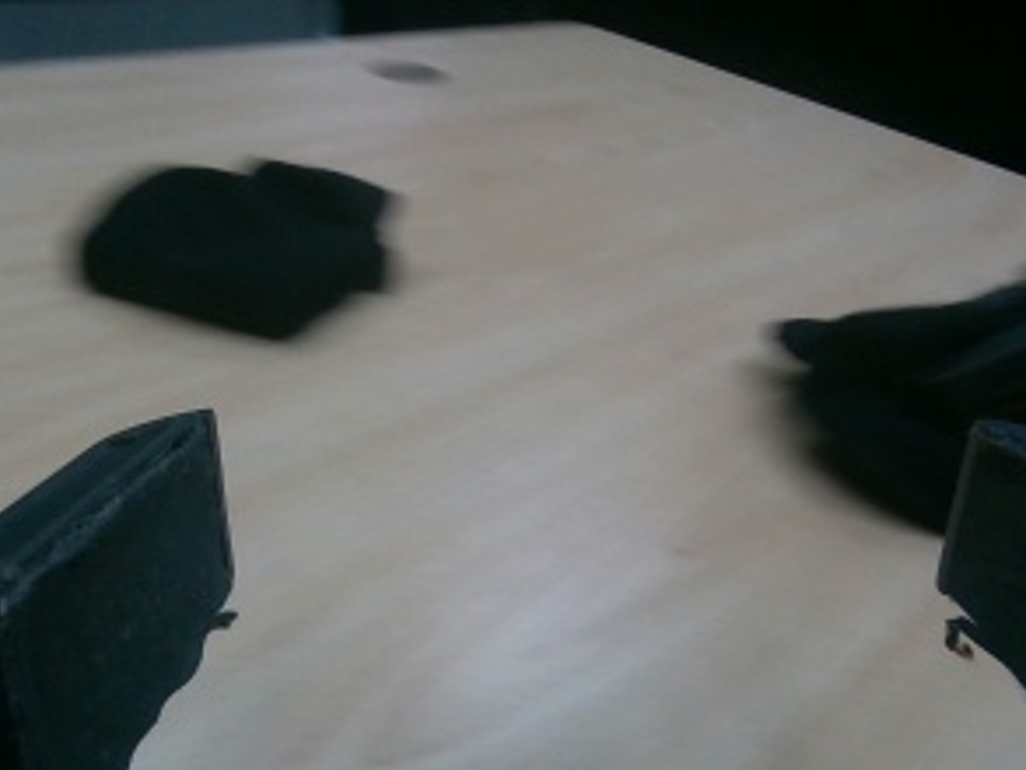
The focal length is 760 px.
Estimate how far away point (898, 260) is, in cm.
35.1
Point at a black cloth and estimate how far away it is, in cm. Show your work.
Pixel: (232, 250)
Edges: (82, 241), (386, 255)
Size in the image = sqrt((386 - 82)**2 + (255 - 241)**2) = 304 px
Physical size ~ 9.9 cm
Distance from the camera = focal length * physical size / size in the image = 760 * 9.9 / 304 = 24.8 cm
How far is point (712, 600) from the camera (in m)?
0.18
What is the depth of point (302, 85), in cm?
46.8
